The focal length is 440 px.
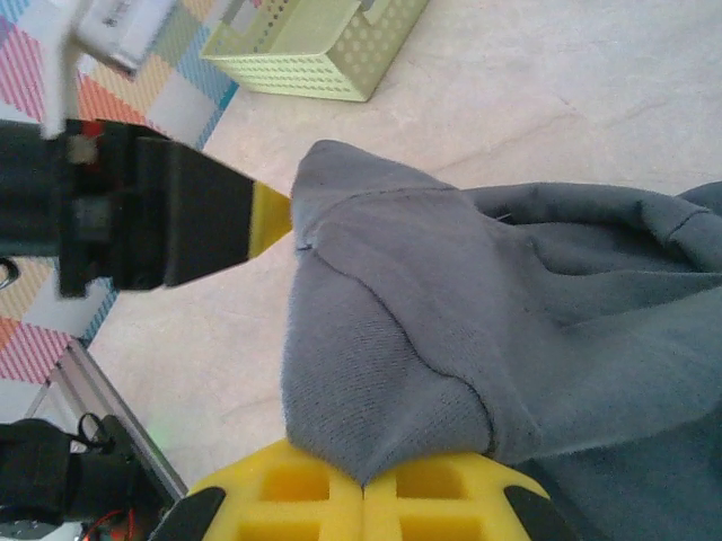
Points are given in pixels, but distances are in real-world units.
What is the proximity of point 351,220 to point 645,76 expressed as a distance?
33.4cm

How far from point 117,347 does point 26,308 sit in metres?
0.161

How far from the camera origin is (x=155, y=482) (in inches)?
17.19

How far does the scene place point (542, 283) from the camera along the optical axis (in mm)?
221

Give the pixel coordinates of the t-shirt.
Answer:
(451, 293)

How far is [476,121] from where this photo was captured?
395 millimetres

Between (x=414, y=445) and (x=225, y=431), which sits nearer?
(x=414, y=445)

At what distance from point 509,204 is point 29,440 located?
438mm

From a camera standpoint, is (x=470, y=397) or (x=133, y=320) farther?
(x=133, y=320)

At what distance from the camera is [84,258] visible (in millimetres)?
159

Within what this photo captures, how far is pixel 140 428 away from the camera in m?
0.493

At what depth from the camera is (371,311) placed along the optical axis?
3.25 inches

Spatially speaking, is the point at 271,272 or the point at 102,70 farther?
the point at 102,70

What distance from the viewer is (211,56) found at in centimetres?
58.6

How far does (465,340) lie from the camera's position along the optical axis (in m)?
0.084

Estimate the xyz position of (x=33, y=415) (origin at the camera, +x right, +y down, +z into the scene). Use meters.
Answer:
(-0.479, 0.213, 0.652)

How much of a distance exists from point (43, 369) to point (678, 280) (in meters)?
0.791

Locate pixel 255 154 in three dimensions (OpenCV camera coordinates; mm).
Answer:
(-132, -155, 584)
